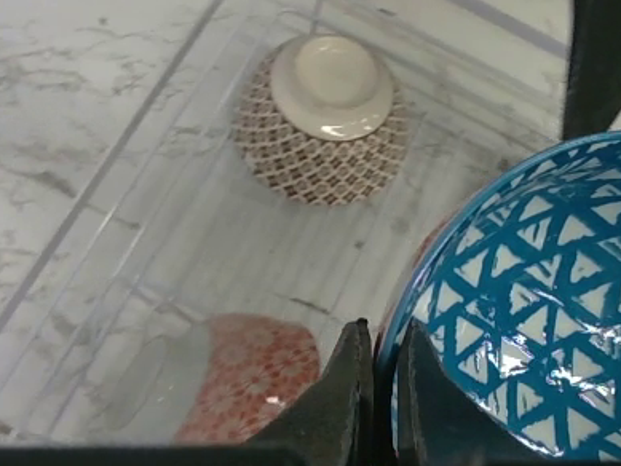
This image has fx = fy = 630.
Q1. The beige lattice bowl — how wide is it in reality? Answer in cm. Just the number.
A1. 10.4

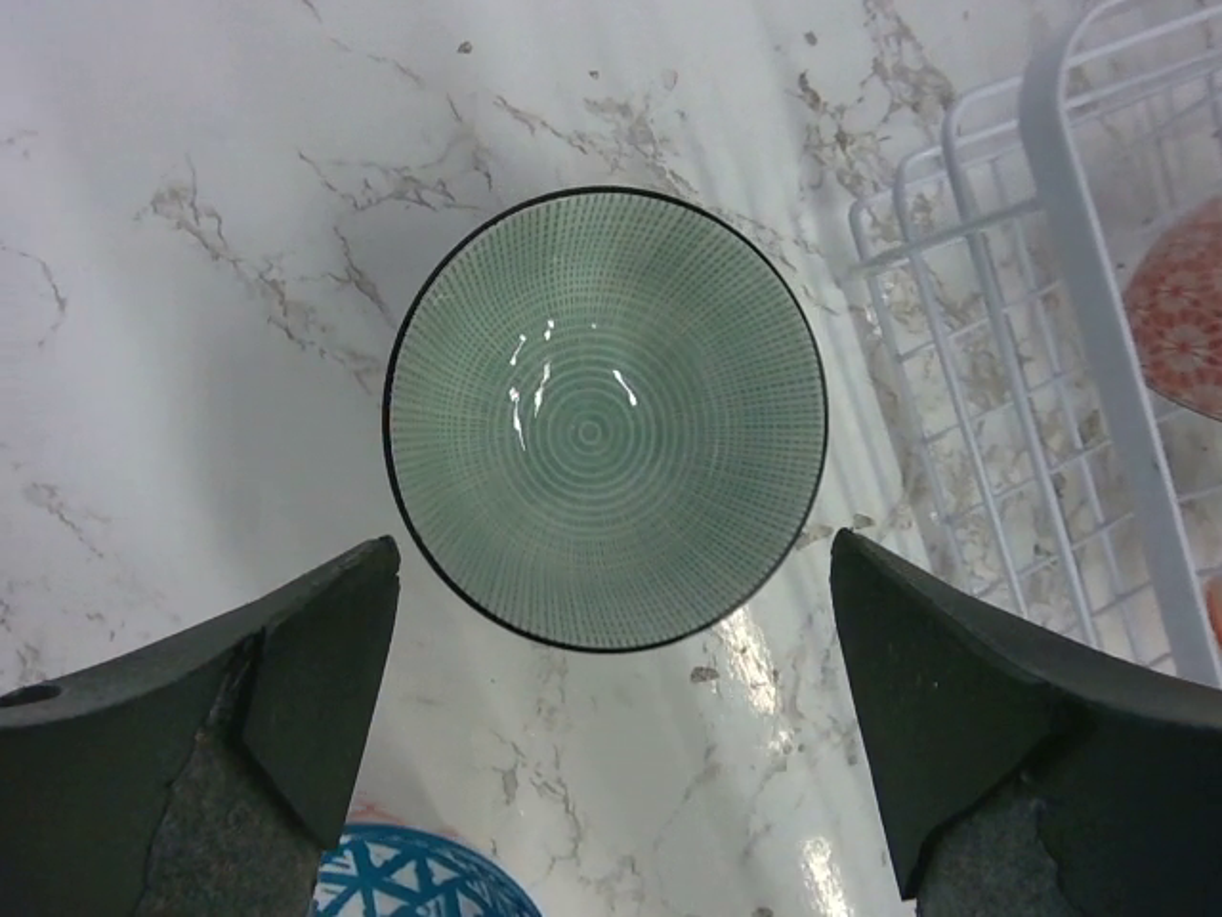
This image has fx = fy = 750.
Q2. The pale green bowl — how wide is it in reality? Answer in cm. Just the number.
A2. 11.2

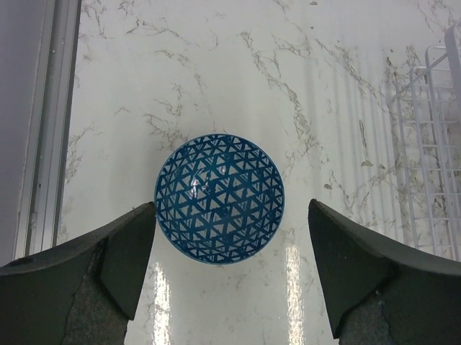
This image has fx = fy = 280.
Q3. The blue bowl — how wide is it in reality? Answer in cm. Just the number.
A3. 11.6

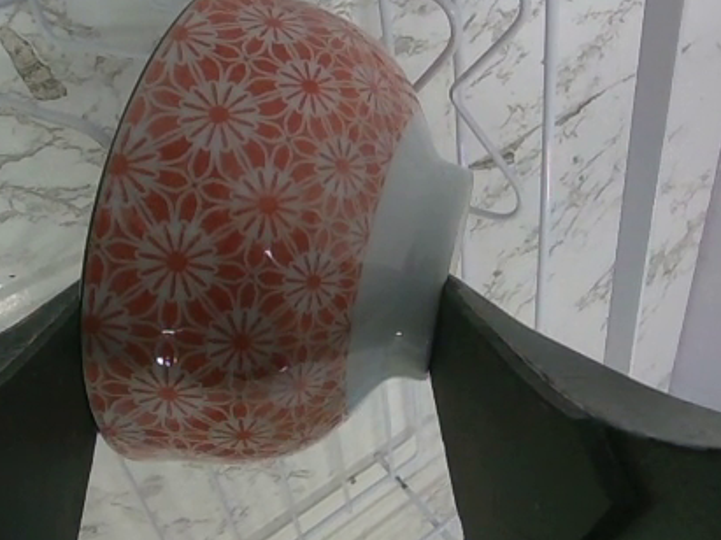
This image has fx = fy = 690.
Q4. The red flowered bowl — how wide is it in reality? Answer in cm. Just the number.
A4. 6.7

